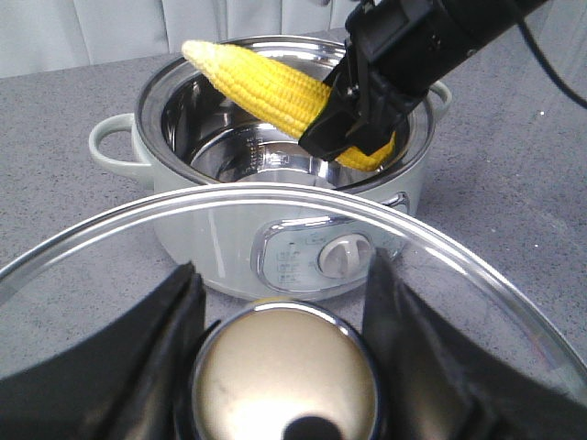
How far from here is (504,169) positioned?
0.528 metres

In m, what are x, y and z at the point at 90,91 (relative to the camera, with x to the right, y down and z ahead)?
(-0.277, -0.148, 0.616)

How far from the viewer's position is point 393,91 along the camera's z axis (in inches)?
11.18

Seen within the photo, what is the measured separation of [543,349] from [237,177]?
0.342 m

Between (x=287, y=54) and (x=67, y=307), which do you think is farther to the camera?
(x=287, y=54)

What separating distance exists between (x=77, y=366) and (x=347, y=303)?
330mm

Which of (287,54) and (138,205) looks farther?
(287,54)

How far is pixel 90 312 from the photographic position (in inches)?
14.53

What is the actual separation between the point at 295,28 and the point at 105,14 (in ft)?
1.000

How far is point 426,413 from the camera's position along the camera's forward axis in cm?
7.7

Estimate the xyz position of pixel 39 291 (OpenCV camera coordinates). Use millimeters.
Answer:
(-214, 77, 381)

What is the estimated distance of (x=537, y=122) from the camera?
0.605m

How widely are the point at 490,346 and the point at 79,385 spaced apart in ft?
1.188

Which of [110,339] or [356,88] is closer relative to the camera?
[110,339]

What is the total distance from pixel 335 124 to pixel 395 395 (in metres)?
0.247

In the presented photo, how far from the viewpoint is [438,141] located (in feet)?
1.849

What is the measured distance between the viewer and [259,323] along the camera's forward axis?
9.9 cm

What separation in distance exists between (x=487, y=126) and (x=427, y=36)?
0.373 meters

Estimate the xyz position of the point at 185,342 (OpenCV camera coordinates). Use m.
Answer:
(-0.023, 0.030, 0.096)

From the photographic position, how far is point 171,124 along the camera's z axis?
379 millimetres

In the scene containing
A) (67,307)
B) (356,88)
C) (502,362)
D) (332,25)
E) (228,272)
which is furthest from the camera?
(332,25)

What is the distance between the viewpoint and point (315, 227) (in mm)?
295

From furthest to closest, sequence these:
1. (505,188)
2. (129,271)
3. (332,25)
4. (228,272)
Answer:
(332,25) > (505,188) > (129,271) > (228,272)
